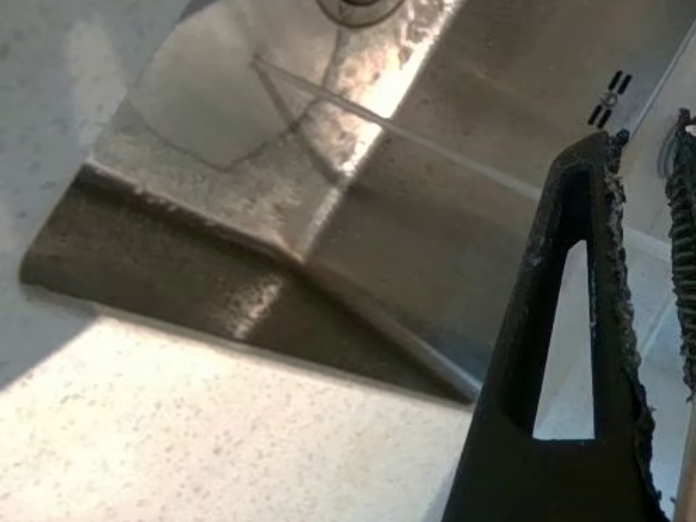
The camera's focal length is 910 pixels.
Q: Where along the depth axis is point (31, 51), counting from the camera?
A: Around 29.5 centimetres.
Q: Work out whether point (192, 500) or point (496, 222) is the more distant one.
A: Point (496, 222).
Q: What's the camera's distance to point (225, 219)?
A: Around 68.6 centimetres.
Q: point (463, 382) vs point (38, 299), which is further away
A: Point (463, 382).
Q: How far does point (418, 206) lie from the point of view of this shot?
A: Around 73.3 centimetres.
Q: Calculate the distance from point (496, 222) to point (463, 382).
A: Around 12.5 centimetres.
